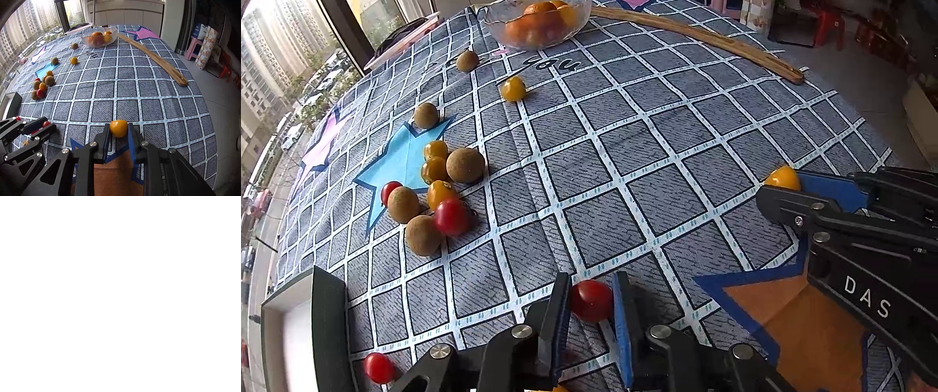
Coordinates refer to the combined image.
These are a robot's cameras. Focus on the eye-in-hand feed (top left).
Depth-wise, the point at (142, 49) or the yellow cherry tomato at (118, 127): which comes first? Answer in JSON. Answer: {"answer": "yellow cherry tomato at (118, 127)"}
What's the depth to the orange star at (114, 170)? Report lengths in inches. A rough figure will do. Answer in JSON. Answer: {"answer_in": 4}
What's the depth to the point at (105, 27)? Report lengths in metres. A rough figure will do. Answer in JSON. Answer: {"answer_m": 0.36}
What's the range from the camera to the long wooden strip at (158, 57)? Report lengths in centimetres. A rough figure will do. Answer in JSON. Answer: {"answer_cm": 20}
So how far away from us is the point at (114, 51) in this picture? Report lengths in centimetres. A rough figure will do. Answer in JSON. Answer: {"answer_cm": 24}
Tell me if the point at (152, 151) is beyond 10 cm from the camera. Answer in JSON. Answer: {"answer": false}
